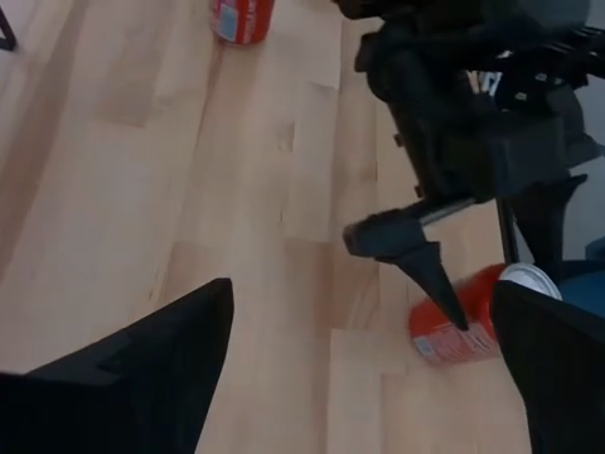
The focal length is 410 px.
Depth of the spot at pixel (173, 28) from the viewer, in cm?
It's roughly 43.8 centimeters from the lens.
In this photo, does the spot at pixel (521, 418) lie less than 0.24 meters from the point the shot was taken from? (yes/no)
no
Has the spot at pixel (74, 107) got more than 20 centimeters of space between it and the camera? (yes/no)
yes
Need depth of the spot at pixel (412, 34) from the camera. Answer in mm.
That's 254 millimeters.
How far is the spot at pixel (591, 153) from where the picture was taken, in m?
Maybe 0.262 meters.
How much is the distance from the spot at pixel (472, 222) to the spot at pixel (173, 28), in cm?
approx 38.0 centimeters
